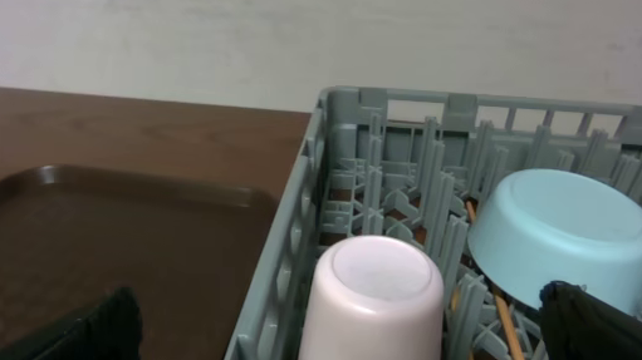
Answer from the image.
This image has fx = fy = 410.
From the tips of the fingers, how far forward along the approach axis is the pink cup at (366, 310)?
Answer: Roughly 4.7cm.
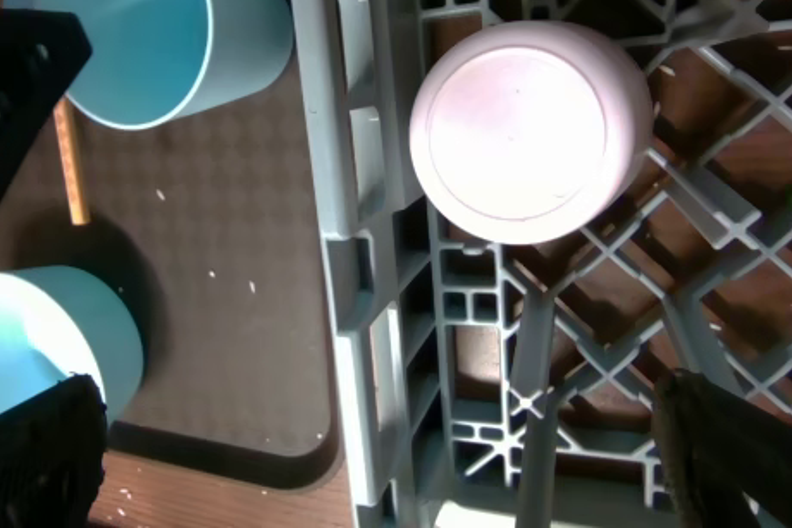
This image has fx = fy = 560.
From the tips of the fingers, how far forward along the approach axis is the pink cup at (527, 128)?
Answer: Roughly 5.9cm.
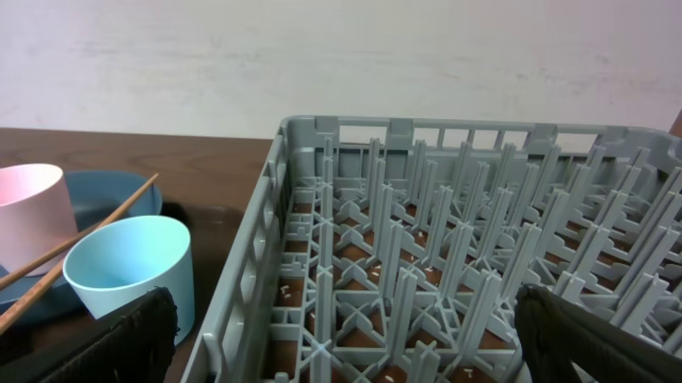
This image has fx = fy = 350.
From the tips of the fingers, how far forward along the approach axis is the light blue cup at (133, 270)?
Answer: Roughly 14.2cm.
